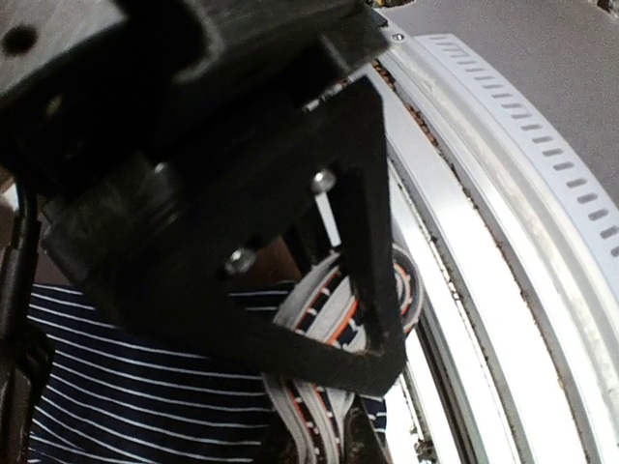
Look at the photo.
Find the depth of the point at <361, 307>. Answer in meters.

That's 0.083 meters.

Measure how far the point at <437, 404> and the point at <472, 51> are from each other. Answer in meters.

My estimate is 0.251 meters.

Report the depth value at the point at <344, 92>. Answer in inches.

It's 2.3 inches away.

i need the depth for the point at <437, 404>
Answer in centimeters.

11.3 centimeters, roughly.

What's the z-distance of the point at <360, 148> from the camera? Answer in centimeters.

Maybe 6.4 centimeters.

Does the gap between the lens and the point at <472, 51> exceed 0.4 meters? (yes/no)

No.

